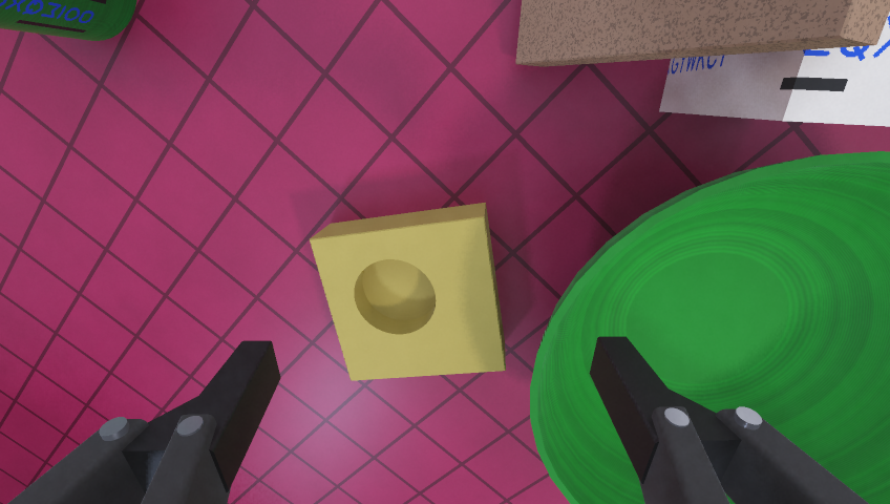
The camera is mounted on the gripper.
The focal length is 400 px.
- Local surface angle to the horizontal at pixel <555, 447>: 74 degrees
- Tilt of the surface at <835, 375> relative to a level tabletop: 41 degrees
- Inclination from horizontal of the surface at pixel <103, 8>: 89 degrees
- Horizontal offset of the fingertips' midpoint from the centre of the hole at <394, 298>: 3.7 cm
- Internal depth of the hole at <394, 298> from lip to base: 1.4 cm
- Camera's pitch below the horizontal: 68 degrees
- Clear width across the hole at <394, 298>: 4.0 cm
